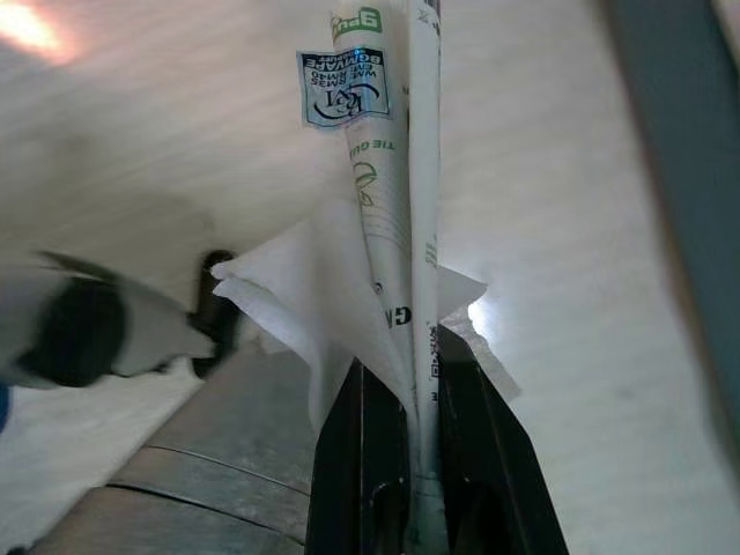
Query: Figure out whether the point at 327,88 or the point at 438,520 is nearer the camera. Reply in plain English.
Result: Comparing the point at 438,520 with the point at 327,88, the nearer to the camera is the point at 438,520.
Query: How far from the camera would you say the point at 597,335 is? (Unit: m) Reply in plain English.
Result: As far as I can tell, the point at 597,335 is 0.594 meters from the camera.
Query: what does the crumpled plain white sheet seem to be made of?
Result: it looks like thin paper or tissue.
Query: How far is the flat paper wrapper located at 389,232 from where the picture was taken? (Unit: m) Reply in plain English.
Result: The camera sees the flat paper wrapper located at 389,232 at a depth of 0.095 meters.
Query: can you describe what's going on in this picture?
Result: a black two-jawed gripper is holding some thin white wrappers with green and black printing, along with a crumpled white sheet. behind it is a pale, blurry floor with a grey shape on the right. there's also a blurry white and black object on the left.
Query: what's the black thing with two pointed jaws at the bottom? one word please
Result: gripper
